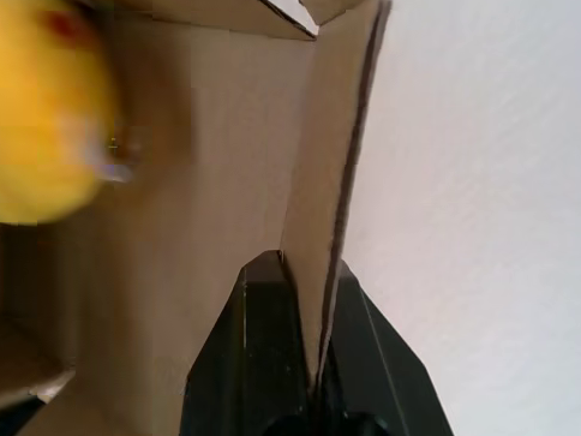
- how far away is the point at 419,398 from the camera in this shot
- 0.062 meters
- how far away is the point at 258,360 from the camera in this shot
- 0.062 meters
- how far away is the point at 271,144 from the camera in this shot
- 0.115 meters
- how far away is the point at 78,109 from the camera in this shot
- 0.124 meters
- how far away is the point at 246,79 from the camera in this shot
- 0.118 meters
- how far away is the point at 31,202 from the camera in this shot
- 0.129 meters
